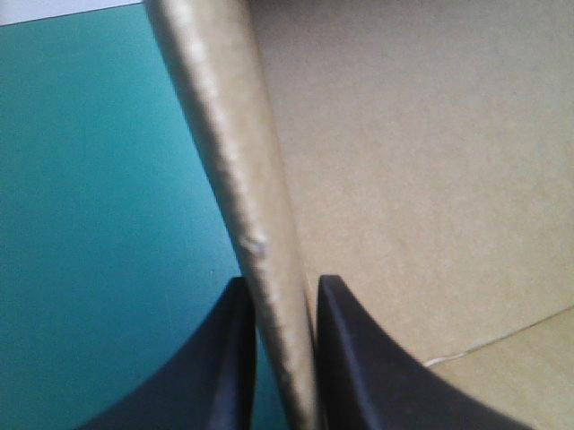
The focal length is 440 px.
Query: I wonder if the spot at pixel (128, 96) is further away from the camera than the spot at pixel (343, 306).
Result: Yes.
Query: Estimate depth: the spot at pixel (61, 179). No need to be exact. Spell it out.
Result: Three hundred seventy-six millimetres.
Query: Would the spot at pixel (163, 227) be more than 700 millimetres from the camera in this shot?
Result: No.
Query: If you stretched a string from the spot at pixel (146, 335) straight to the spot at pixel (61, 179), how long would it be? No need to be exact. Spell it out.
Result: One hundred fifty millimetres.
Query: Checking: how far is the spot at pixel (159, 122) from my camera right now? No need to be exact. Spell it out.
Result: Three hundred ninety-eight millimetres.
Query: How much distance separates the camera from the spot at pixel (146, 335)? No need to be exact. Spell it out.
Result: Three hundred thirty-nine millimetres.
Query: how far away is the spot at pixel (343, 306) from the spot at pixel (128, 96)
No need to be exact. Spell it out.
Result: Three hundred sixty-two millimetres.
